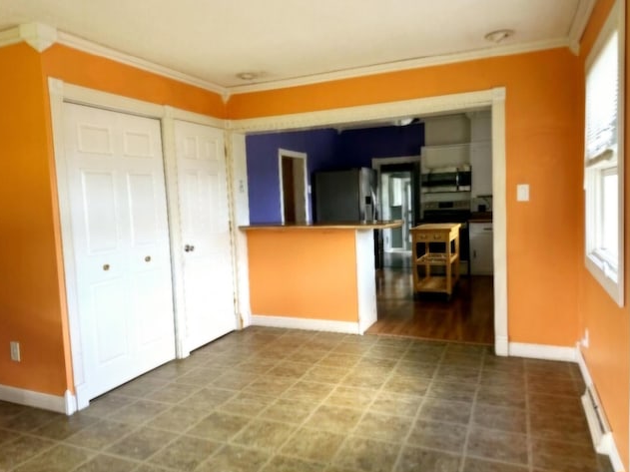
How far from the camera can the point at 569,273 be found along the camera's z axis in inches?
130

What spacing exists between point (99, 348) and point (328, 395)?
1.52 m

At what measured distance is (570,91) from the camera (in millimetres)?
3189

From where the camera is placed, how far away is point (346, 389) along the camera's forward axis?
9.90ft

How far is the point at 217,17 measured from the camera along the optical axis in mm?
2643

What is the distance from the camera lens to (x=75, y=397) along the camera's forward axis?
2.84 metres

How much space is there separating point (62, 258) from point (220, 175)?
1.74 meters

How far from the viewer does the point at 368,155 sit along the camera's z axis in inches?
321

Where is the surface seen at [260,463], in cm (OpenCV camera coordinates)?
(-26, 108, 220)

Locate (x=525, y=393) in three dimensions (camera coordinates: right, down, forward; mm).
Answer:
(1283, 961, 2838)

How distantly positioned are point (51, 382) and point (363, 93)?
3.05 meters

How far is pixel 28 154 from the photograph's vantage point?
2.74m

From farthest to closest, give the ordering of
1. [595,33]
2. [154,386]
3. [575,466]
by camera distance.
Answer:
[154,386], [595,33], [575,466]

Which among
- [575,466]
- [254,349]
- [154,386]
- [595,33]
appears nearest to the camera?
[575,466]

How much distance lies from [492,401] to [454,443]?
0.57 m

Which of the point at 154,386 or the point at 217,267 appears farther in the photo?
the point at 217,267

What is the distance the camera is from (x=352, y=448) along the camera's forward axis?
7.54ft

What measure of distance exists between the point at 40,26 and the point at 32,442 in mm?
2287

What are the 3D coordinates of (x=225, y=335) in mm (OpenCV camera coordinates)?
(-831, 924, 4302)

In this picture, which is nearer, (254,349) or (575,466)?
(575,466)

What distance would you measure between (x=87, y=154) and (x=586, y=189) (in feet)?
10.2

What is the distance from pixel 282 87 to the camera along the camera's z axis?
13.5ft

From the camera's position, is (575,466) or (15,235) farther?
(15,235)
